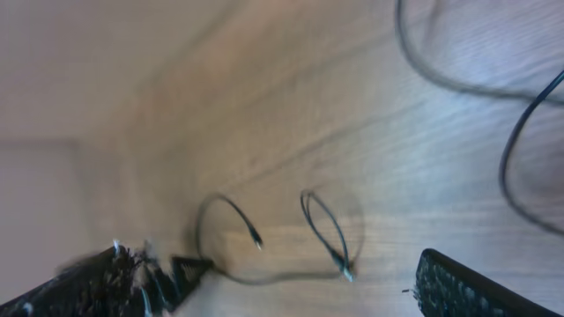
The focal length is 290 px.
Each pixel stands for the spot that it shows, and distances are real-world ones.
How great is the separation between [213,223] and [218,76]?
286 millimetres

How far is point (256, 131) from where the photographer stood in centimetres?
47.8

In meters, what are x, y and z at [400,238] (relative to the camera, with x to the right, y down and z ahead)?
(0.148, 0.099, 0.347)

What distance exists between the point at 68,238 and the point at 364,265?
103.2 cm

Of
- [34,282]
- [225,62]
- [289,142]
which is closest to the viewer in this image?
[289,142]

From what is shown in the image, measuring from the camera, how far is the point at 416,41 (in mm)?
316

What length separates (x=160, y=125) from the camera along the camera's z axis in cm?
66.5

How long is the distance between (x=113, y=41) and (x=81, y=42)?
0.160 feet

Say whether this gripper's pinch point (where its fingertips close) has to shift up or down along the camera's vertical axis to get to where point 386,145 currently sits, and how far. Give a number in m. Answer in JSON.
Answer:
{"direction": "up", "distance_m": 0.049}

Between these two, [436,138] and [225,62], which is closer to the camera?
[436,138]

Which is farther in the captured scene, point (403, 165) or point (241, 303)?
point (241, 303)

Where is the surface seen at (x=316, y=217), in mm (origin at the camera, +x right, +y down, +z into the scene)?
(55, 88, 419)

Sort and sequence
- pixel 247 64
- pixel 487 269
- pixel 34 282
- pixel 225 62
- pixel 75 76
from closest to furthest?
1. pixel 487 269
2. pixel 247 64
3. pixel 225 62
4. pixel 75 76
5. pixel 34 282

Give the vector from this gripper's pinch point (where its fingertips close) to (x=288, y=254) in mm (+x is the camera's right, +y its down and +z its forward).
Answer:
(15, 122, 365)

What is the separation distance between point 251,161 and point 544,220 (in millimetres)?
376

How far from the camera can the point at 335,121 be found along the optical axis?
0.387 metres

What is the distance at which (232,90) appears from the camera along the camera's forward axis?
0.506m

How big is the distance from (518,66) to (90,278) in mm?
353

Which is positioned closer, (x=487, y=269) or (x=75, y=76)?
(x=487, y=269)

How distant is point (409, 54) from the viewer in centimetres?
32.2

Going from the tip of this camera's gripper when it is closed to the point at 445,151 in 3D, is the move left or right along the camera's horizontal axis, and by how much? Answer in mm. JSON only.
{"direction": "right", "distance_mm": 180}

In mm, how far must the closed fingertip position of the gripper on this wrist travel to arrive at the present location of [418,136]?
284

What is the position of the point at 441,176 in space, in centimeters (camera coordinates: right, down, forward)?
(17.8, 2.2, 31.4)

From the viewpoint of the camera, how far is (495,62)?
0.275 meters

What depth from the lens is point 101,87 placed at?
0.659 meters

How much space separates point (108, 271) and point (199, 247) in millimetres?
572

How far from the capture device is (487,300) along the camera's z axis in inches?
2.53
